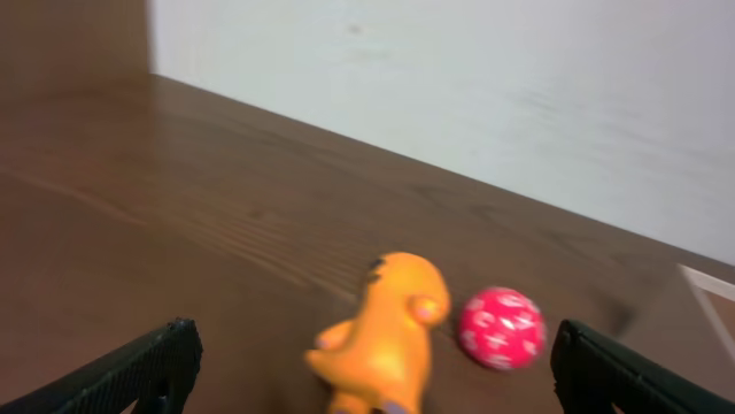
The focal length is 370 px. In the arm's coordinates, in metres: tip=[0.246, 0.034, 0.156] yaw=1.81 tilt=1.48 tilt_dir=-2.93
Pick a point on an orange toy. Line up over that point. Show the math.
Orange toy: at (371, 358)
Spot straight below the gripper: below the image
Gap right in the image ~ 0.029 m
Gap up in the image ~ 0.076 m
Image right, in the arm's axes = (cos(yaw), sin(yaw)) = (cos(1.81), sin(1.81)) = (-0.237, 0.972)
Image up, in the arm's axes = (-sin(yaw), cos(yaw)) = (-0.972, -0.237)
Move = gap right * image right + gap up * image up = 0.029 * (-0.237, 0.972) + 0.076 * (-0.972, -0.237) = (-0.081, 0.010) m
Goal = tip + move = (0.246, 0.034) + (-0.081, 0.010) = (0.165, 0.044) m
Distance to move = sqrt((-0.081)**2 + 0.010**2) = 0.082 m
Lined up before the move (within 0.02 m)? 0.082 >= 0.02, so no
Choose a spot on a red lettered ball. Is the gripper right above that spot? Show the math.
Red lettered ball: at (501, 326)
Spot straight below the gripper: below the image
Gap right in the image ~ 0.134 m
Gap up in the image ~ 0.130 m
Image right, in the arm's axes = (cos(yaw), sin(yaw)) = (cos(1.81), sin(1.81)) = (-0.237, 0.972)
Image up, in the arm's axes = (-sin(yaw), cos(yaw)) = (-0.972, -0.237)
Move = gap right * image right + gap up * image up = 0.134 * (-0.237, 0.972) + 0.130 * (-0.972, -0.237) = (-0.158, 0.099) m
Goal = tip + move = (0.246, 0.034) + (-0.158, 0.099) = (0.088, 0.133) m
Distance to move = sqrt((-0.158)**2 + 0.099**2) = 0.186 m
Lined up (within 0.02 m)? 0.186 >= 0.02, so no
